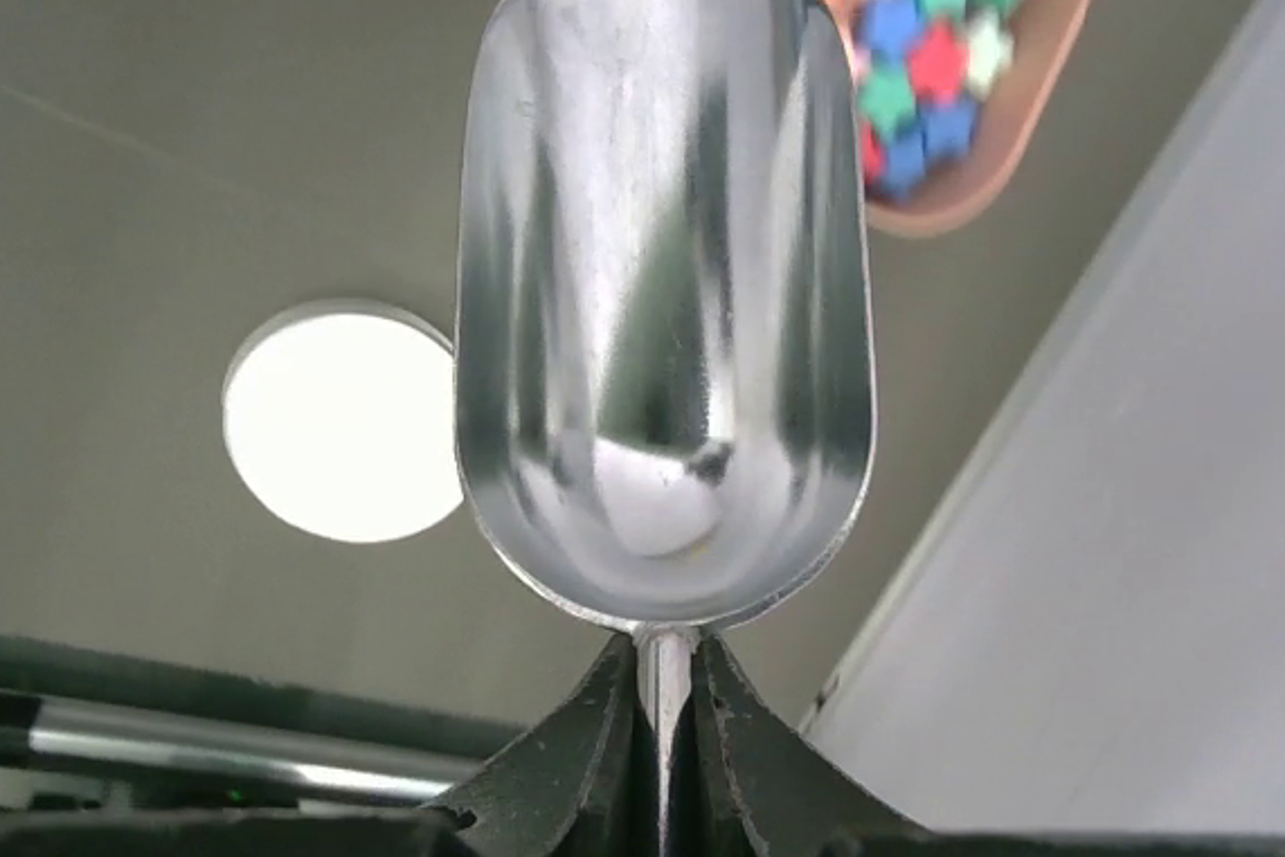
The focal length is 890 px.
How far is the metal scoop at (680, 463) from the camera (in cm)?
12.0
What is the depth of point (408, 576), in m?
0.351
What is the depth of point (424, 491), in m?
0.324
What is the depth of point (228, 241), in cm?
27.5
